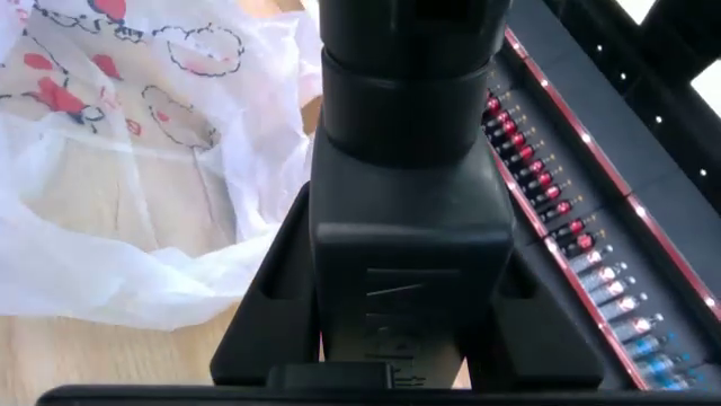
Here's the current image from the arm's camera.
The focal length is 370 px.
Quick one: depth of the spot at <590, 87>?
164 centimetres
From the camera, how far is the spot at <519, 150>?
166 centimetres
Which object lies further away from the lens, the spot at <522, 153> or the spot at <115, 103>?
the spot at <522, 153>
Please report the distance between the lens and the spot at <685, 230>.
147 centimetres
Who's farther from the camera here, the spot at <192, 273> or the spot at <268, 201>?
the spot at <268, 201>
